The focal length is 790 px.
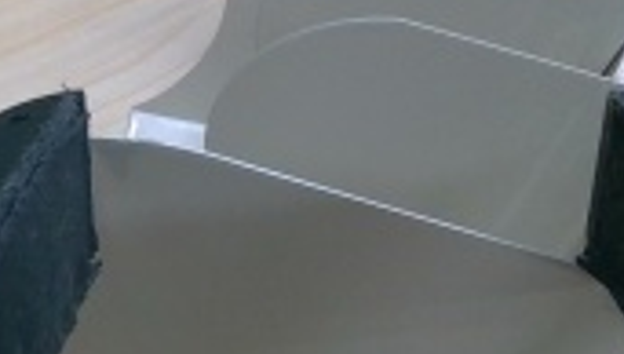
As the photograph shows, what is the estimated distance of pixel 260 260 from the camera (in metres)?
0.124

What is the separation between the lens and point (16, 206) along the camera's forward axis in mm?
75

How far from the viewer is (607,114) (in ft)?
0.348

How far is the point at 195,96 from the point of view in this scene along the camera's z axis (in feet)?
1.063

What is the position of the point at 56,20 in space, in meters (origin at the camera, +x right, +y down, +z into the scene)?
(-0.120, -0.074, 0.361)

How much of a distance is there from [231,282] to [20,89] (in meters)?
0.233

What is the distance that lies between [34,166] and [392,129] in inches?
3.66

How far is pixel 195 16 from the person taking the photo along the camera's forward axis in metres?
0.390

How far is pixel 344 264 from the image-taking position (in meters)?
0.121

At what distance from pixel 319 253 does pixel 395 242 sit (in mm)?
12

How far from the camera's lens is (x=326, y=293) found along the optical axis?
12.7cm

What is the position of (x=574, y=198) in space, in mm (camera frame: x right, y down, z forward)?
(53, 4, 163)

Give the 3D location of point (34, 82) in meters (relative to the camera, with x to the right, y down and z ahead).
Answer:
(-0.119, -0.041, 0.333)

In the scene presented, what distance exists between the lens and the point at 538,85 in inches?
5.95

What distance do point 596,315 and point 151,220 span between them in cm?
6.6

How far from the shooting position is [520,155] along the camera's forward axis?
16.1cm

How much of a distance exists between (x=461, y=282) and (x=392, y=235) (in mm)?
13

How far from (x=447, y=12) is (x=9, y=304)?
6.41 inches
